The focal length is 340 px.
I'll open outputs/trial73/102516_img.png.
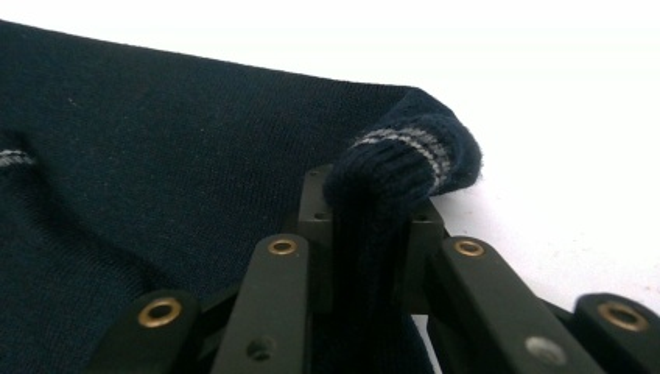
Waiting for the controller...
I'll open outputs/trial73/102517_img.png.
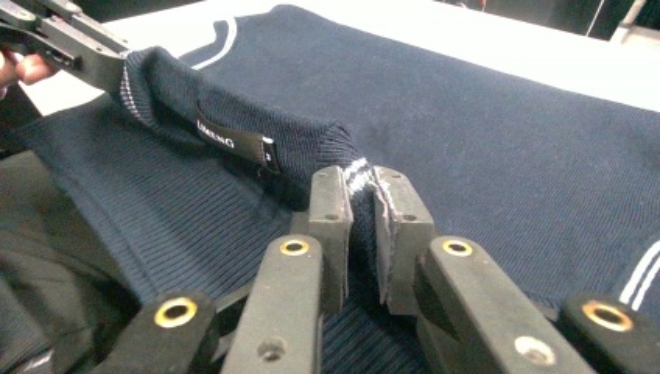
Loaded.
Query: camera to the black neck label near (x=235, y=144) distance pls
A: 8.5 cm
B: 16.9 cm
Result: B
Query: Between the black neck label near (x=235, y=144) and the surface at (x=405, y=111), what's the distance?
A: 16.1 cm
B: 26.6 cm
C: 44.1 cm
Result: A
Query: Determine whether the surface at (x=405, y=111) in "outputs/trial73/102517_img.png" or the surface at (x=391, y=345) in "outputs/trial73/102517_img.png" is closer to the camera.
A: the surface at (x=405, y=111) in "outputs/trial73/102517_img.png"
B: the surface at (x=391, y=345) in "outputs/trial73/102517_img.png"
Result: B
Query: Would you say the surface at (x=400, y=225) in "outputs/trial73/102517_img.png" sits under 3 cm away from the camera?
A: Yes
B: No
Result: B
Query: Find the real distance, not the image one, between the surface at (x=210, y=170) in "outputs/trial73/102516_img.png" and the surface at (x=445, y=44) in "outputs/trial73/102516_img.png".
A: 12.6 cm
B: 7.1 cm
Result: A
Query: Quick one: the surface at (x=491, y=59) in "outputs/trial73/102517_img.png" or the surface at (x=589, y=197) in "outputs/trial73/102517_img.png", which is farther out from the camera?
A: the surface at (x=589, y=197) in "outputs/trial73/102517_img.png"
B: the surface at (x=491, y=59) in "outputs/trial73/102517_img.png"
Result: B
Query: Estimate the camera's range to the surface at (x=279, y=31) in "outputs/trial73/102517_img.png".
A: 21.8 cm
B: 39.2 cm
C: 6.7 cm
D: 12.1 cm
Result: B
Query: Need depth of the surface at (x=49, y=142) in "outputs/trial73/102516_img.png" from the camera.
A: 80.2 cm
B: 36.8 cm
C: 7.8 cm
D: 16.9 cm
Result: D
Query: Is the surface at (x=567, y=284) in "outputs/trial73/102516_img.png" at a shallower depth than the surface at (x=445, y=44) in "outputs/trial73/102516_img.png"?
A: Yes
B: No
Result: A
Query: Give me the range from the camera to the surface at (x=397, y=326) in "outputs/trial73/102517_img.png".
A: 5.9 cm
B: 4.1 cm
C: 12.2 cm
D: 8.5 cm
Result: C
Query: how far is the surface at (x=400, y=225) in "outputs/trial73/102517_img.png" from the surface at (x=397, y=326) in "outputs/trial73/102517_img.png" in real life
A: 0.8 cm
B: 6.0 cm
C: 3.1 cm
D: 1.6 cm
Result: B
